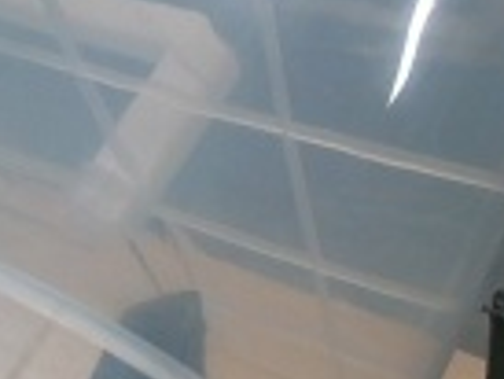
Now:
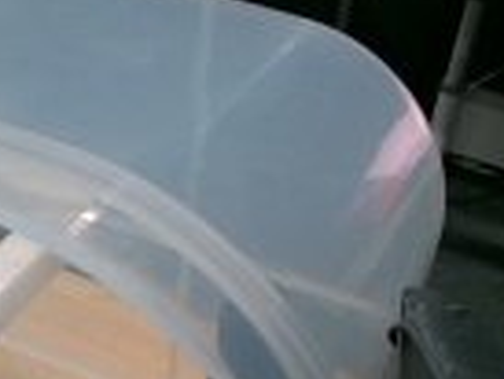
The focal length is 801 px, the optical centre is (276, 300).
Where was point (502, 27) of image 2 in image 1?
out of view
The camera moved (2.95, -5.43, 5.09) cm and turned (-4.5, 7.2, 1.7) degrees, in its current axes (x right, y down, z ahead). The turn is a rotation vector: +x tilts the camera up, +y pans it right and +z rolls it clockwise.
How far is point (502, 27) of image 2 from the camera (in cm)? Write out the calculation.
Same point in image 1: out of view, so can't triangulate
Estimated depth ≈ 170.4 cm
